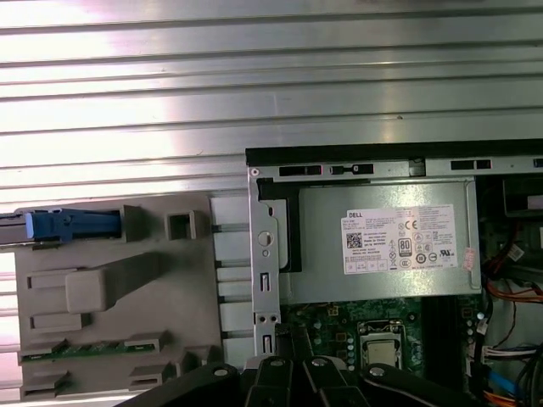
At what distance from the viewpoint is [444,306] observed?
1.175 ft

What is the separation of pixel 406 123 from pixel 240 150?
7.68 inches

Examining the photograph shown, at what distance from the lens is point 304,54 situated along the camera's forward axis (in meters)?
0.387

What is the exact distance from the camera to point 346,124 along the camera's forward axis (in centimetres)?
38.6

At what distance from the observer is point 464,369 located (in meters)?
0.356

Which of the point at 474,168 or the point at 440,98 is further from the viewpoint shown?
the point at 440,98

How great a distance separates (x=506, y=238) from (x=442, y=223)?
179 mm

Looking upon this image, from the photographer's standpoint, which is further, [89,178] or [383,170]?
[89,178]

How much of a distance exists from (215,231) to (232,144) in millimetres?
100

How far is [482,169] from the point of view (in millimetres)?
216

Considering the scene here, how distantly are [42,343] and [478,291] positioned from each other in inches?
16.37

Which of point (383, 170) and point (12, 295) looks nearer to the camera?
point (383, 170)

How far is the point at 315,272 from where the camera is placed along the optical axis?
0.723 ft

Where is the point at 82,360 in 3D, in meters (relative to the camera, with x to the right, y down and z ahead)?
(-0.207, 0.167, 0.363)

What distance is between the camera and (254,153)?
209 millimetres

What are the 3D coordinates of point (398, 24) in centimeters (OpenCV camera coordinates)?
(14.9, -21.6, 39.1)

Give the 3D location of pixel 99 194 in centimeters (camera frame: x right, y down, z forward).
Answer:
(-19.5, -1.5, 37.7)

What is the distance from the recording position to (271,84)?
0.385 m

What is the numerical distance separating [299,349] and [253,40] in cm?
35.8

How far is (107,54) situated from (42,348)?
0.328 metres

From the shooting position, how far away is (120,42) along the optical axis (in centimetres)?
38.3
